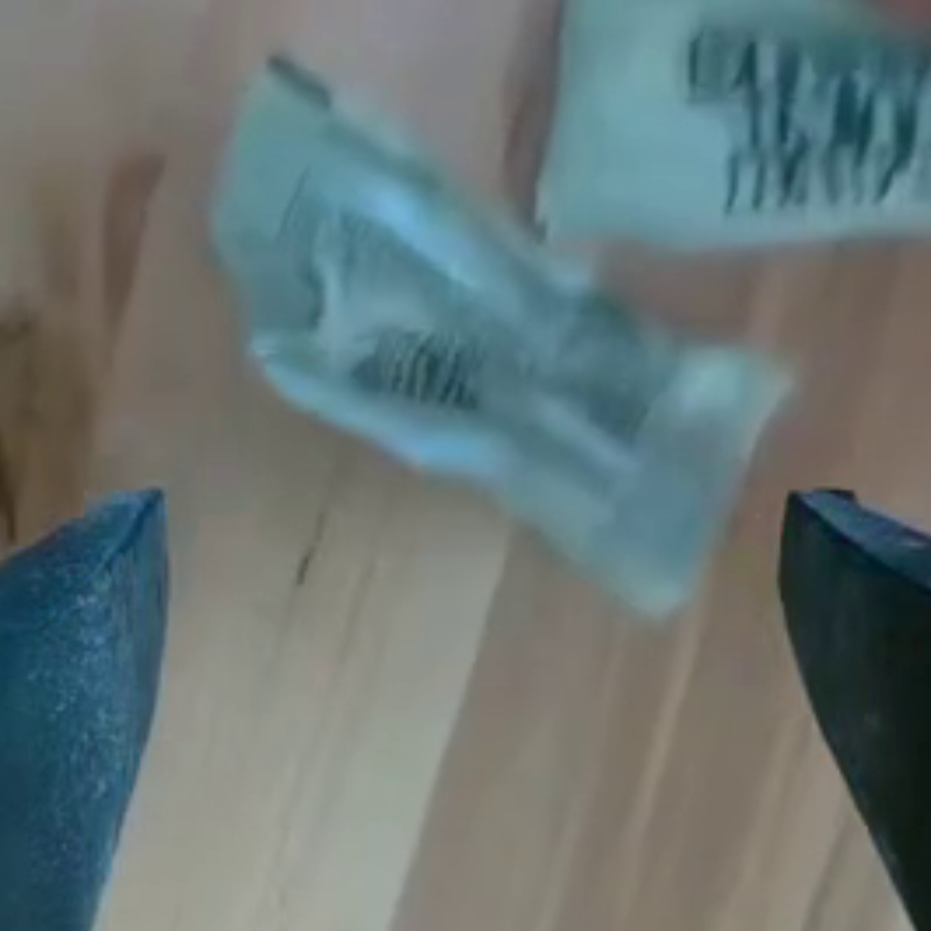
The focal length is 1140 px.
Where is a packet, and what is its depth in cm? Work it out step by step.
Pixel: (439, 337)
Opposite edges: (221, 189), (725, 505)
Span in pixels = √((725 − 221)² + (505 − 189)²) = 595 px
Physical span ≈ 6.0 cm
Depth = focal length × physical span ÷ span in pixels = 1140 × 6.0 ÷ 595 = 11.5 cm
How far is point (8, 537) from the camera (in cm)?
11.5
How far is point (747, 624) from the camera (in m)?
0.12
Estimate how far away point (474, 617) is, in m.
0.12
